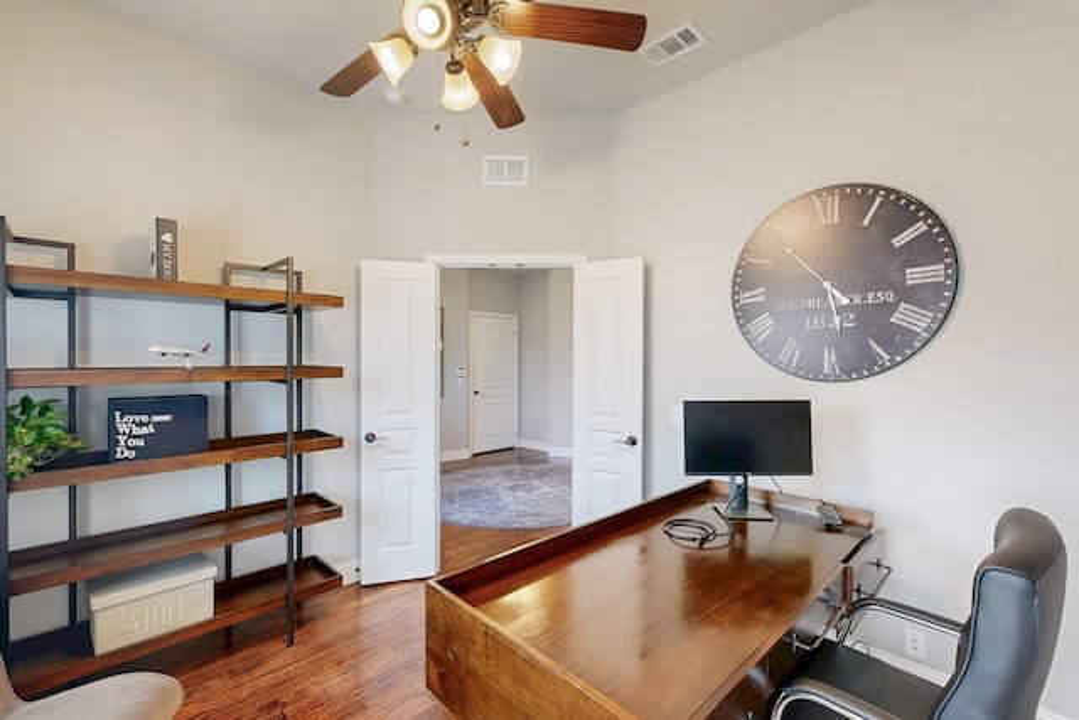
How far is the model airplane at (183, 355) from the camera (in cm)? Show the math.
Endpoints: (147, 350), (210, 347)
Real size ≈ 27.9 cm
Size in the image = √((210 − 147)² + (350 − 347)²) = 63 px
Focal length ≈ 470 px
Depth = focal length × real size ÷ size in the image = 470 × 27.9 ÷ 63 = 208.1 cm
